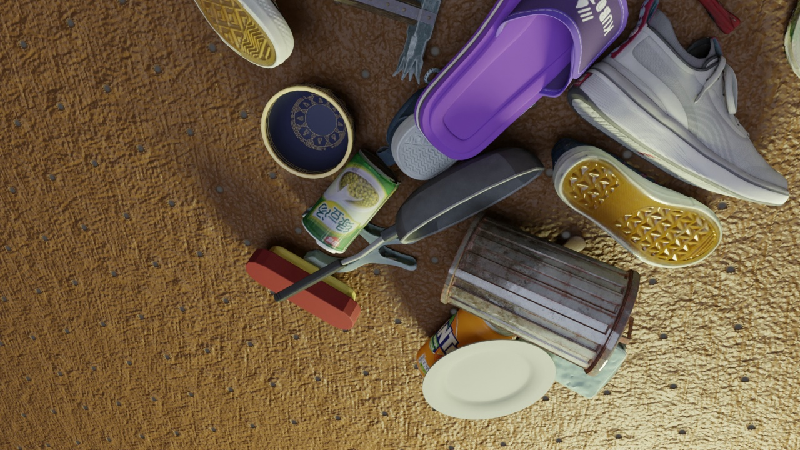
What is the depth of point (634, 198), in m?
0.610
